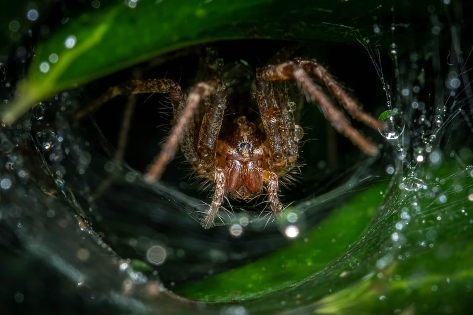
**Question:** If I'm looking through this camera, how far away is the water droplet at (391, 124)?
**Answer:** 41 millimetres.

